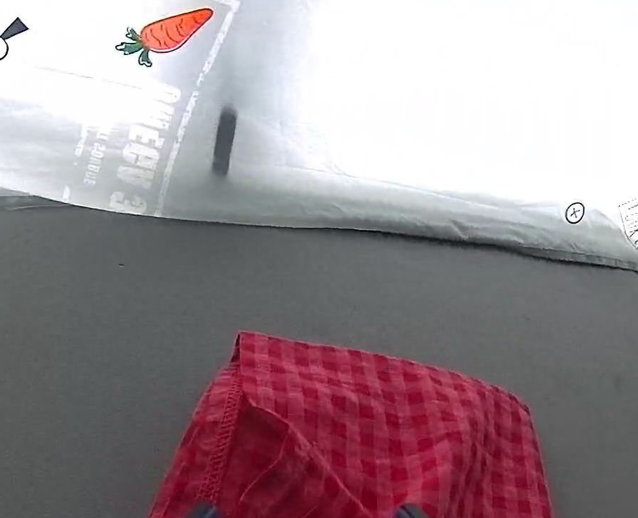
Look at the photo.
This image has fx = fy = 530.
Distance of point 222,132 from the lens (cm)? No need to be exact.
41

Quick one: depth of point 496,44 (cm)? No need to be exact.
39

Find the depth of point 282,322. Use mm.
341

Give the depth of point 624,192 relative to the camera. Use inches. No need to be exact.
21

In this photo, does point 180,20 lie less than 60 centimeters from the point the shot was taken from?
Yes

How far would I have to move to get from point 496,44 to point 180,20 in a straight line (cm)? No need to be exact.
24

